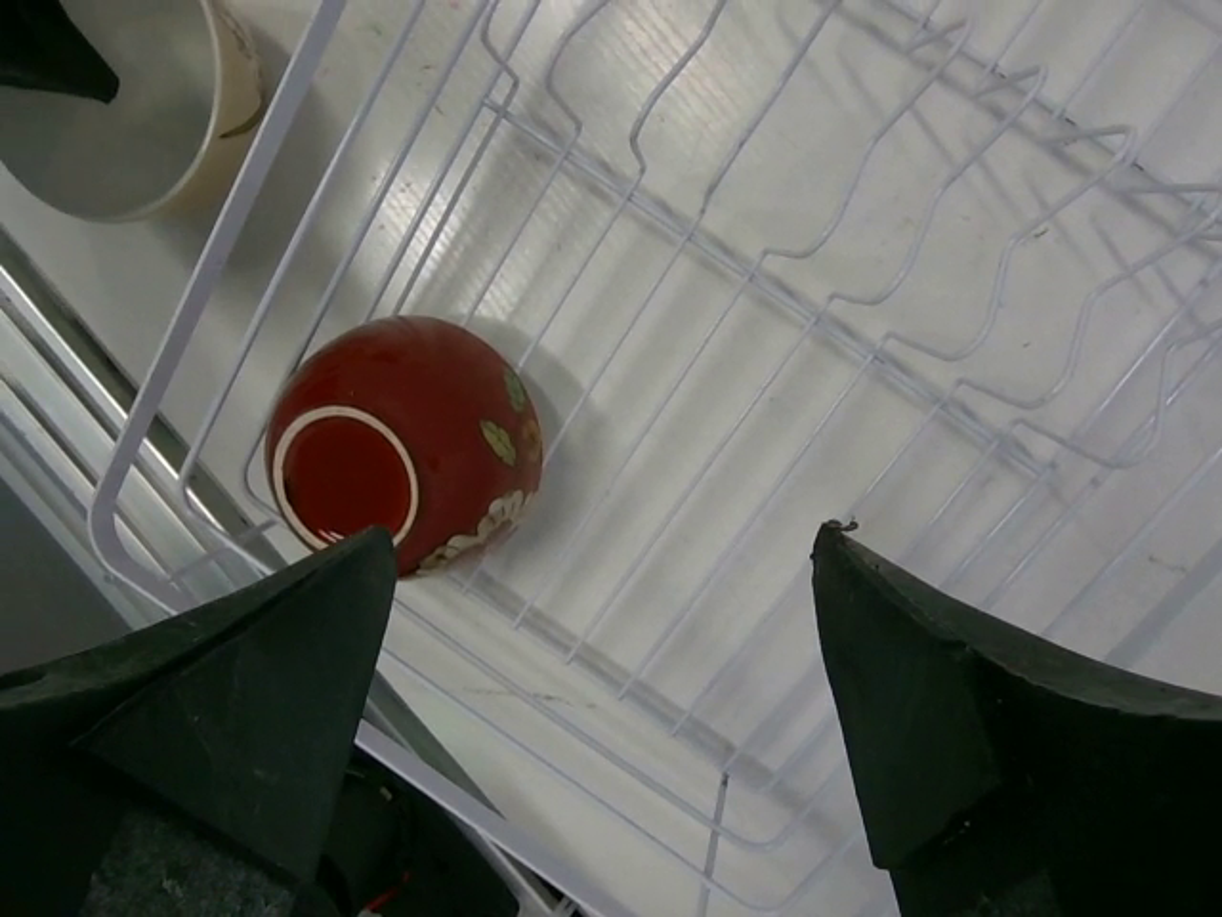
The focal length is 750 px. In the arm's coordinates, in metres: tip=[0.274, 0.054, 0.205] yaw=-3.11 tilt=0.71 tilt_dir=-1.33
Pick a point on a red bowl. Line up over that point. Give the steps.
Red bowl: pixel (405, 428)
Spot straight below the gripper: (695, 416)
Gap right in the picture ≈ -0.096 m
Gap up in the picture ≈ 0.005 m
Picture right, in the arm's axes = (cos(yaw), sin(yaw)) = (cos(-3.11), sin(-3.11)) = (-1.000, -0.032)
Picture up, in the arm's axes = (-sin(yaw), cos(yaw)) = (0.032, -1.000)
Move = gap right × picture right + gap up × picture up = -0.096 × (-1.000, -0.032) + 0.005 × (0.032, -1.000) = (0.096, -0.002) m
Target = tip + move = (0.274, 0.054) + (0.096, -0.002) = (0.370, 0.052) m
Distance to move = √(0.096² + (-0.002)²) = 0.096 m
Lined up to begin with (within 0.02 m)? 0.096 ≥ 0.02, so no
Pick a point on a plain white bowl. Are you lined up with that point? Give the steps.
Plain white bowl: pixel (155, 151)
Spot straight below the gripper: (695, 416)
Gap right in the picture ≈ -0.245 m
Gap up in the picture ≈ 0.120 m
Picture right, in the arm's axes = (cos(yaw), sin(yaw)) = (cos(-3.11), sin(-3.11)) = (-1.000, -0.032)
Picture up, in the arm's axes = (-sin(yaw), cos(yaw)) = (0.032, -1.000)
Move = gap right × picture right + gap up × picture up = -0.245 × (-1.000, -0.032) + 0.120 × (0.032, -1.000) = (0.249, -0.112) m
Target = tip + move = (0.274, 0.054) + (0.249, -0.112) = (0.523, -0.058) m
Distance to move = √(0.249² + (-0.112)²) = 0.273 m
Lined up (within 0.02 m)? 0.273 ≥ 0.02, so no
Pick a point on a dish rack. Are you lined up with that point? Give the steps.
Dish rack: pixel (871, 262)
Spot straight below the gripper: (695, 416)
Gap right in the picture ≈ 0.073 m
Gap up in the picture ≈ 0.067 m
Picture right, in the arm's axes = (cos(yaw), sin(yaw)) = (cos(-3.11), sin(-3.11)) = (-1.000, -0.032)
Picture up, in the arm's axes = (-sin(yaw), cos(yaw)) = (0.032, -1.000)
Move = gap right × picture right + gap up × picture up = 0.073 × (-1.000, -0.032) + 0.067 × (0.032, -1.000) = (-0.071, -0.069) m
Target = tip + move = (0.274, 0.054) + (-0.071, -0.069) = (0.203, -0.015) m
Distance to move = √((-0.071)² + (-0.069)²) = 0.099 m
Lined up (within 0.02 m)? 0.099 ≥ 0.02, so no
